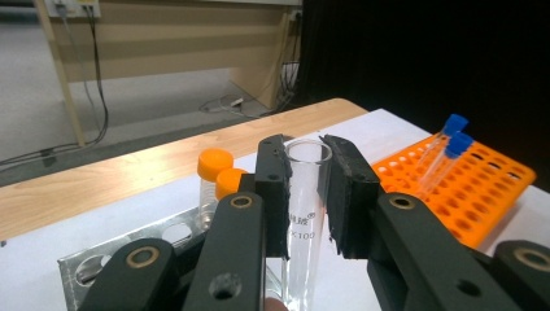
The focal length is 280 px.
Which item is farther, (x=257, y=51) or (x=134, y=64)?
(x=257, y=51)

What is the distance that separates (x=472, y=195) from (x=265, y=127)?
31.4 cm

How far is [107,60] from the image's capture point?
1244 mm

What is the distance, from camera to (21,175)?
119.8cm

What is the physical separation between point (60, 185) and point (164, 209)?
13.6 centimetres

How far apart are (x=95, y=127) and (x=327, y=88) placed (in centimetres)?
123.6

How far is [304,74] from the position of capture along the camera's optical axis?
1433 mm

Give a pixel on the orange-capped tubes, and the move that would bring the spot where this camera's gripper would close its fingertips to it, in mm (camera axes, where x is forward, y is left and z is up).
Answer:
[215, 163], offset (51, 44, -3)

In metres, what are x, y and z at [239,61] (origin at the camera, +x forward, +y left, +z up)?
(1.660, 0.208, 0.555)

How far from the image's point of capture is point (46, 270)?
0.736 ft

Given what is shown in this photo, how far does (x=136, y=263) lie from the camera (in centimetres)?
5.7

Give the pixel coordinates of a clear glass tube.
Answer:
(305, 214)

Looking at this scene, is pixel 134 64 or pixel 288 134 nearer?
pixel 288 134

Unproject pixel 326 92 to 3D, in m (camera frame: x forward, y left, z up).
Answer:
(1.497, -0.274, 0.335)

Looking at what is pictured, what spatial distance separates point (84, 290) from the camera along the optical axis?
0.147 meters

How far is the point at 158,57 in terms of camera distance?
1.377 metres

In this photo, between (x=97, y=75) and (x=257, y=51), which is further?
(x=257, y=51)

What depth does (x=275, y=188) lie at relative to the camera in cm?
7.9

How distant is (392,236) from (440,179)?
229mm
